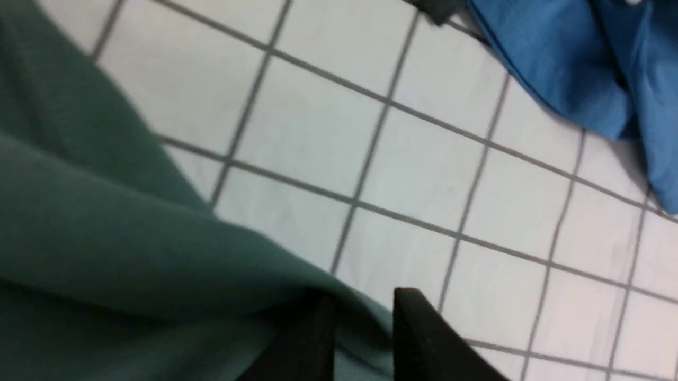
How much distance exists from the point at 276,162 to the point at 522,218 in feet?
0.391

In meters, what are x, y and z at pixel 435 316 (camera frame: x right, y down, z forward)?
(0.017, 0.024, 0.098)

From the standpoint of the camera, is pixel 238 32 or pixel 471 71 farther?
pixel 471 71

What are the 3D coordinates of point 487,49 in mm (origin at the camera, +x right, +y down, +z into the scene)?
(63, -69, 220)

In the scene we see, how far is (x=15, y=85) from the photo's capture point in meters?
0.142

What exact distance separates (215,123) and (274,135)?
0.022 metres

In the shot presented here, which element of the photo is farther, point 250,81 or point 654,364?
point 654,364

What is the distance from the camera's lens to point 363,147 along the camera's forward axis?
0.641ft

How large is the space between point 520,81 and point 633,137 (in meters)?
0.070

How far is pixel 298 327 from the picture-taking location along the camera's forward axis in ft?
0.305

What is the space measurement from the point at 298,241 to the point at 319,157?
3.4 cm

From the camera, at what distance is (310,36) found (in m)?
0.187

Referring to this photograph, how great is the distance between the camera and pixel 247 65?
7.01 inches

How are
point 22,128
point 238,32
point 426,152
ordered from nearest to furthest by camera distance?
point 22,128
point 238,32
point 426,152

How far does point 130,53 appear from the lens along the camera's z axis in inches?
6.41

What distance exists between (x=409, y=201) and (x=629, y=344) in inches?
5.82

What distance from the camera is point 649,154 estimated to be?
0.799 ft

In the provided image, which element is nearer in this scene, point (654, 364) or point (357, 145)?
point (357, 145)

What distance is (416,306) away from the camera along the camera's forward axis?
4.04 inches

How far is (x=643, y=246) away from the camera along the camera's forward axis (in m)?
0.254

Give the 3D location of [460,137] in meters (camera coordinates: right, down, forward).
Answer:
(0.049, -0.027, 0.213)

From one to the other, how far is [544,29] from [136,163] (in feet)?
0.613

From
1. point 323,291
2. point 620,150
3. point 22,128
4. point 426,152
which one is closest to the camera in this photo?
point 323,291
